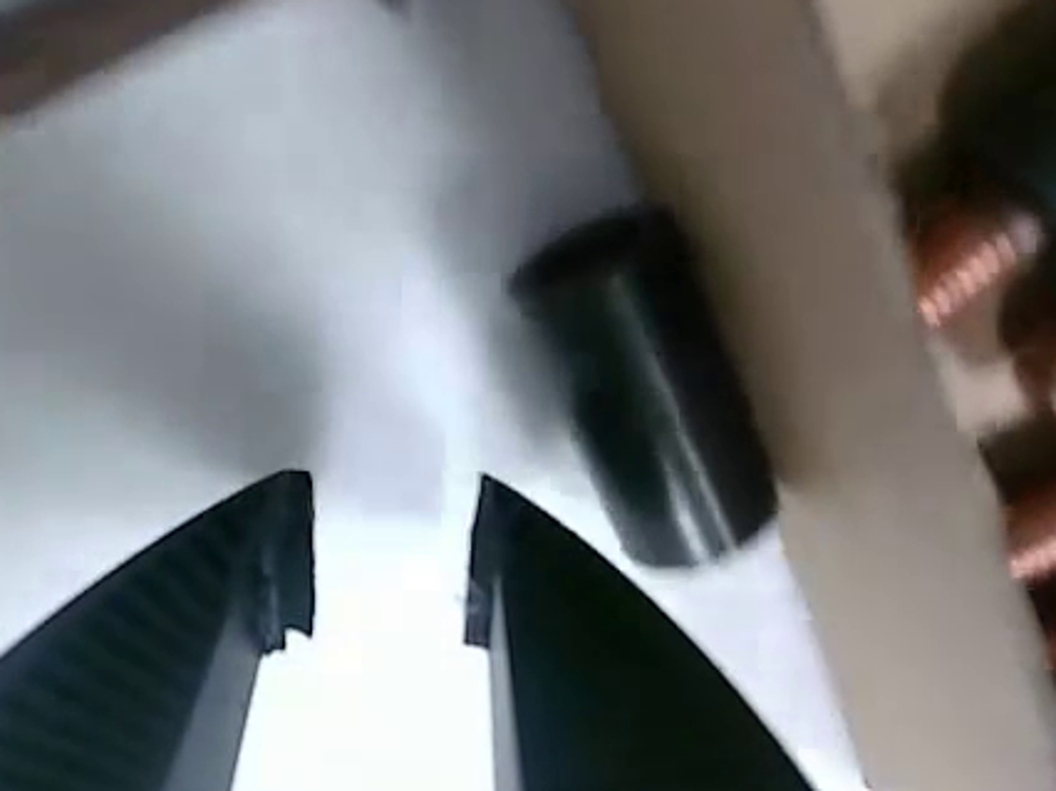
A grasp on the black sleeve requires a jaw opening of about 17 mm.
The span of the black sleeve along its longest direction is 38 mm.
